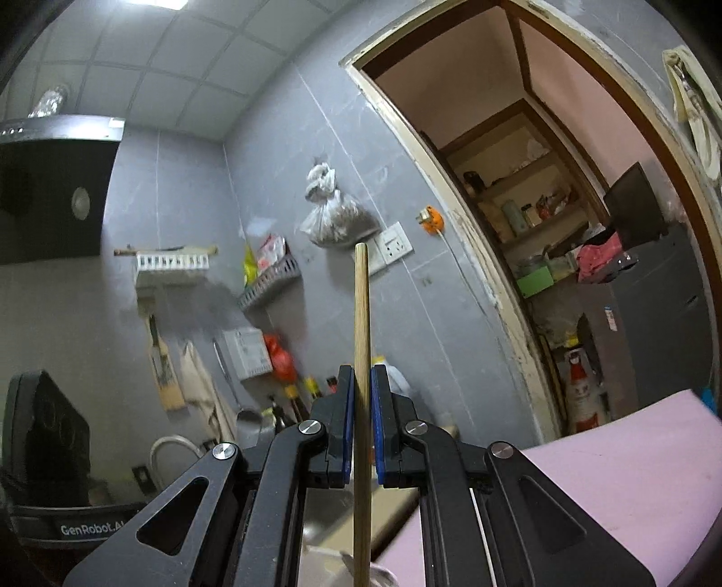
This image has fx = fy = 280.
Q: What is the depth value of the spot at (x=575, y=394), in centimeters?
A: 111.6
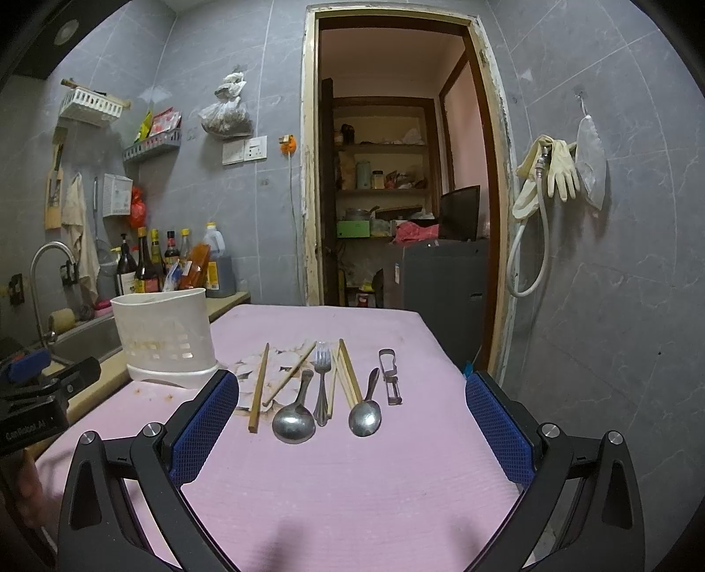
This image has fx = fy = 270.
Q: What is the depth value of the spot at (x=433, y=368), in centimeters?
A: 35.6
